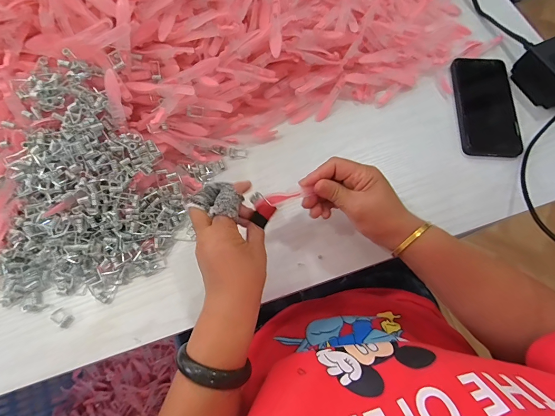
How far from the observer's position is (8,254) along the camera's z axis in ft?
1.199

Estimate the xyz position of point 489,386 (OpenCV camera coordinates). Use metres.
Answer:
(0.156, 0.132, 0.239)

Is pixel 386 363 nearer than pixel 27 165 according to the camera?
Yes

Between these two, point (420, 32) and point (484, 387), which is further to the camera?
point (420, 32)

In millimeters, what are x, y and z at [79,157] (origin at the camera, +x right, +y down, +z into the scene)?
(-219, -56, 345)

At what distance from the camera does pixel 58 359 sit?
34.7cm

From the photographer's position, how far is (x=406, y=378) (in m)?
0.262

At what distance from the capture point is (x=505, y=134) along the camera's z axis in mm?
453

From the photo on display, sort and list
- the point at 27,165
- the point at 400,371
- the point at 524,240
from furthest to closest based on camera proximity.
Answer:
the point at 524,240
the point at 27,165
the point at 400,371

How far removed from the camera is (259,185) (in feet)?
1.378

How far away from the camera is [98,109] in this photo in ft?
1.155

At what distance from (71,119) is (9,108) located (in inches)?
2.99

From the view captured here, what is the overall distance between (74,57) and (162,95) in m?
0.097

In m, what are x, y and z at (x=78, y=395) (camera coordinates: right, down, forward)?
(-0.566, 0.532, 0.886)

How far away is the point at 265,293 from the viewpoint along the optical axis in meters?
0.363

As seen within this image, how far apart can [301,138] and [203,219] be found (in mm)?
212

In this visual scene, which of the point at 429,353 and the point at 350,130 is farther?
the point at 350,130

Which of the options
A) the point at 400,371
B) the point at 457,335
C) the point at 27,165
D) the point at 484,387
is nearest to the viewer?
the point at 484,387

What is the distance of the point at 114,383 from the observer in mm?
874

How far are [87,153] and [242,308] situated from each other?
24.1cm

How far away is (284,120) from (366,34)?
0.167 metres

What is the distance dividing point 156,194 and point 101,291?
0.131m

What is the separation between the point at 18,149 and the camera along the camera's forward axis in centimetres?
35.6
